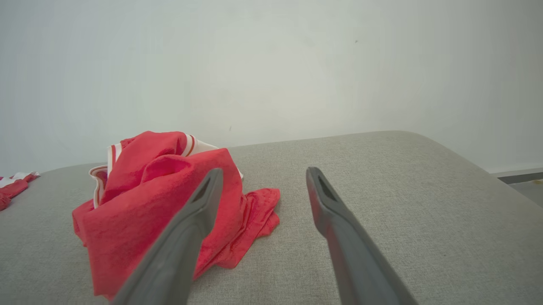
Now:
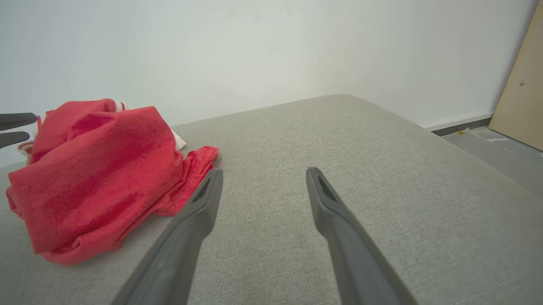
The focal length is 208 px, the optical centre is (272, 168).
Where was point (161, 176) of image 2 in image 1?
[226, 225]
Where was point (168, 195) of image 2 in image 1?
[229, 244]
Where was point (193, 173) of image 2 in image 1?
[254, 219]
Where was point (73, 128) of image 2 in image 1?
[148, 169]
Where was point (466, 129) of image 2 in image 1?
[541, 179]
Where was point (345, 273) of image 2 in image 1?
on the gripper
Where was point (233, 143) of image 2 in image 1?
[293, 183]
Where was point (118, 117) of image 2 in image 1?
[194, 164]
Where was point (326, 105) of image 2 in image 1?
[392, 146]
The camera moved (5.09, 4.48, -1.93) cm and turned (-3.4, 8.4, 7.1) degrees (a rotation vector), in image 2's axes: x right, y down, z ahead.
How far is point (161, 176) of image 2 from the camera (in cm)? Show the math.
In image 1: (226, 225)
Lens distortion: small
Without the rotation = (226, 225) rotated by (3.4, -8.4, -7.1) degrees = (201, 221)
Disparity in y = 221 - 176 = 45 px
Pixels from centre = 221 - 168 = 53 px
Depth = (focal length × move down - pixels from centre × move ahead) / disparity = (208 × 4.48 - 53 × (-1.93)) / 45 = (931.84 - (-102.29)) / 45 = 1034.13 / 45 = 23.0 cm
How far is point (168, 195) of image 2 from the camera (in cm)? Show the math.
In image 1: (229, 244)
Lens distortion: small
Without the rotation = (229, 244) rotated by (3.4, -8.4, -7.1) degrees = (207, 240)
Disparity in y = 240 - 195 = 45 px
Pixels from centre = 240 - 168 = 72 px
Depth = (focal length × move down - pixels from centre × move ahead) / disparity = (208 × 4.48 - 72 × (-1.93)) / 45 = (931.84 - (-138.96)) / 45 = 1070.8 / 45 = 23.8 cm
